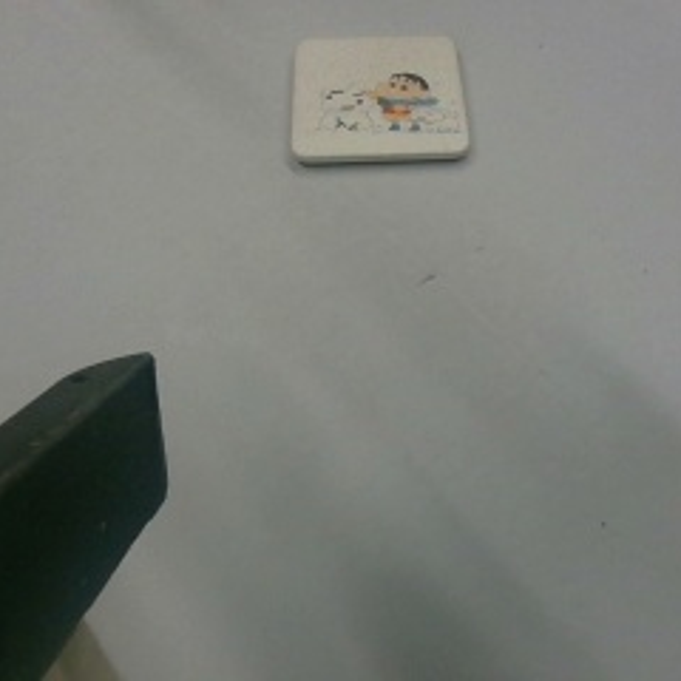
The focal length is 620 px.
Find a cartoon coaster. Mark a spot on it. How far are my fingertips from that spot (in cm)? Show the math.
Where the fingertips would meet: at (439, 375), depth ≈ 11.2 cm
Cartoon coaster: at (375, 100), depth ≈ 20.6 cm
Forward = object depth - fingertip depth = 20.6 - 11.2 = 9.4 cm
Right of the fingertips ≈ -1.4 cm
Down from the fingertips ≈ -8.7 cm
Distance = √(forward² + right² + down²) = √(9.4² + (-1.4)² + (-8.7)²) = 12.9 cm
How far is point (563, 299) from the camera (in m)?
0.177
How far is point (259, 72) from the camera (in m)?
0.220
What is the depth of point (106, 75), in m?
0.220
